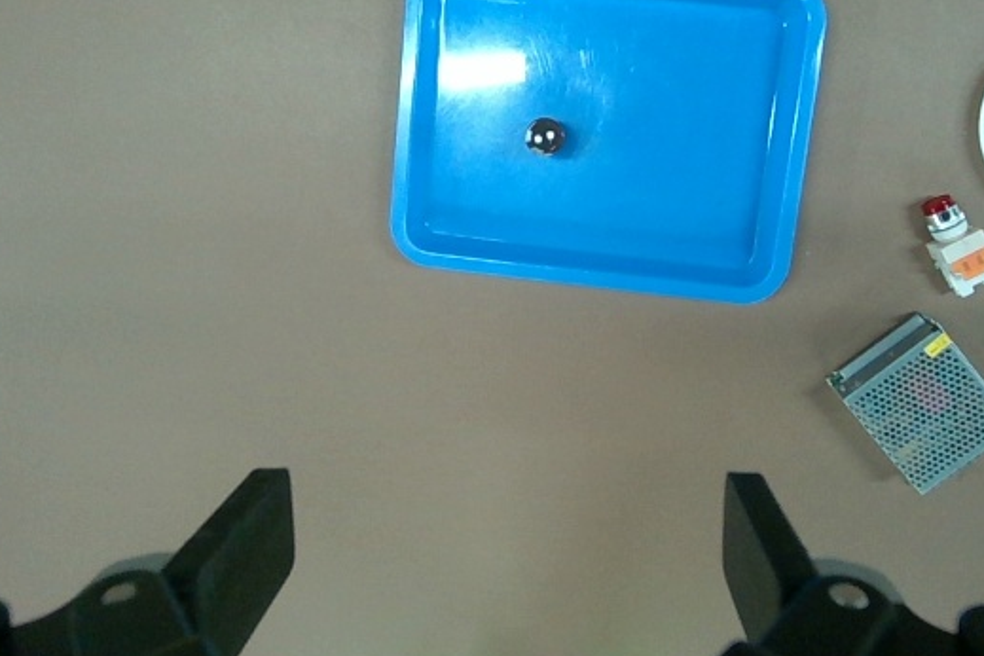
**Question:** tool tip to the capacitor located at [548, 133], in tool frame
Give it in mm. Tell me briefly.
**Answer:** 6 millimetres to the right, 105 millimetres up and 423 millimetres forward from the fingertips.

